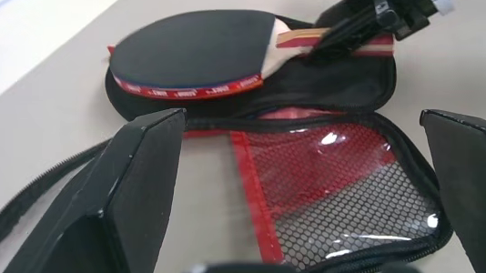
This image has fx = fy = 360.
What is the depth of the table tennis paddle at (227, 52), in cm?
33.6
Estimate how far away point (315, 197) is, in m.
0.226
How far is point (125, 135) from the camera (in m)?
0.075
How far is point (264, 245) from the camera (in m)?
0.207
